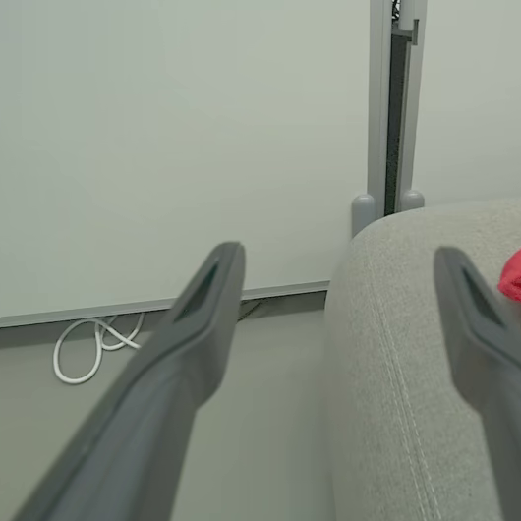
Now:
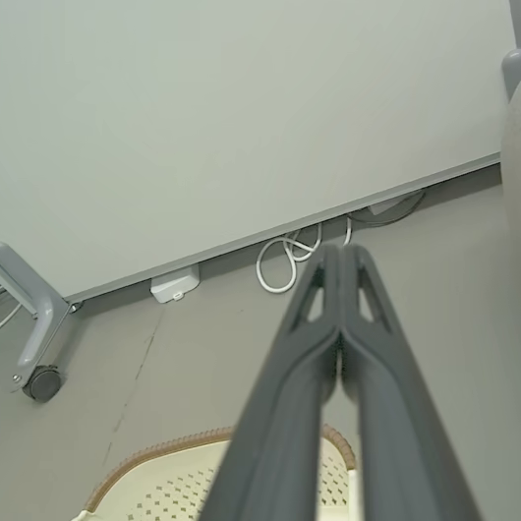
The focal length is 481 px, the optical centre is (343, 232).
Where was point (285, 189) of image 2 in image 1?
[111, 271]
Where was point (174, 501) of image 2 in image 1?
out of view
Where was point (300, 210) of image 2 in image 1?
[123, 296]
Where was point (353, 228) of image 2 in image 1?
hidden
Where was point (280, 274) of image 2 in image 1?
[80, 362]
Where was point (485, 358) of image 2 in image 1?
[277, 496]
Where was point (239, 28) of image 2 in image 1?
[101, 103]
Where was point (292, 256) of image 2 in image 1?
[101, 342]
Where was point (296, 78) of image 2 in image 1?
[151, 165]
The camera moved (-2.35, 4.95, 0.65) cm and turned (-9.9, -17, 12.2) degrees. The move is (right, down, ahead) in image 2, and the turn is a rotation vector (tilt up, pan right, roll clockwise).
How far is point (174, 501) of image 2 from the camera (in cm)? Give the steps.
Match in image 1: out of view, so can't triangulate
Estimated depth: about 52.3 cm
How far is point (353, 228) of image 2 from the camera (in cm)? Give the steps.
Match in image 1: hidden, so can't triangulate
Estimated depth: about 91.8 cm
